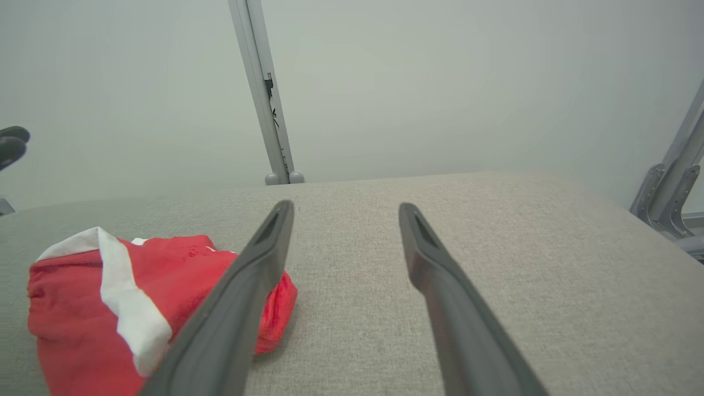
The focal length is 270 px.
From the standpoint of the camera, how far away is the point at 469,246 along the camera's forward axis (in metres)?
0.274

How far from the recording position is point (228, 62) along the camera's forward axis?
1.973 feet

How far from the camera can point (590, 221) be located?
0.295 metres

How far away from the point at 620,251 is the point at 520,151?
1.628 ft

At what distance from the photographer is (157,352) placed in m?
0.143

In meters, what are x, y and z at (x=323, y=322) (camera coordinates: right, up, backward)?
(-0.020, -0.104, -0.214)

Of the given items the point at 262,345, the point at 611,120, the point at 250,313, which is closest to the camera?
the point at 250,313

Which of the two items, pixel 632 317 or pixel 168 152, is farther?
pixel 168 152

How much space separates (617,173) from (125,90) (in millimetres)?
1316

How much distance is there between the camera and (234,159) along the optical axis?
2.399ft

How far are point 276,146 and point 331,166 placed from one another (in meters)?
0.156

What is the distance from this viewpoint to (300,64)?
1.966 feet

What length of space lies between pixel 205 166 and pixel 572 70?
942 mm

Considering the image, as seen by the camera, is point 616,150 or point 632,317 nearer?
point 632,317

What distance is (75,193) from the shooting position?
811mm

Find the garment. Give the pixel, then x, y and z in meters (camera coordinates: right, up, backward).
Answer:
(60,314), at (-0.226, -0.095, -0.196)

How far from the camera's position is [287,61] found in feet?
1.958

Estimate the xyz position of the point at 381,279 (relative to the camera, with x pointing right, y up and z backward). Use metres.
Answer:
(0.031, -0.078, -0.246)
